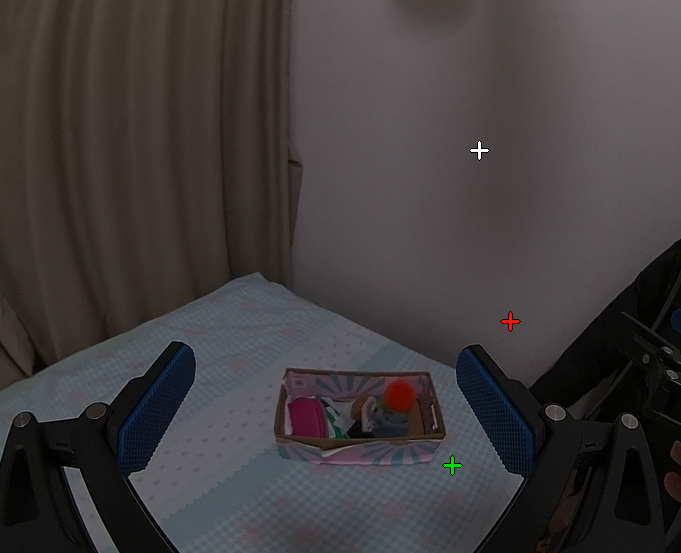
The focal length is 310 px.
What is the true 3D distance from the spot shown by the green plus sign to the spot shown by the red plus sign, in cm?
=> 42.8 centimetres
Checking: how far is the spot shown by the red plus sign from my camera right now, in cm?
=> 76.9 centimetres
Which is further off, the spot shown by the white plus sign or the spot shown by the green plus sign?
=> the spot shown by the white plus sign
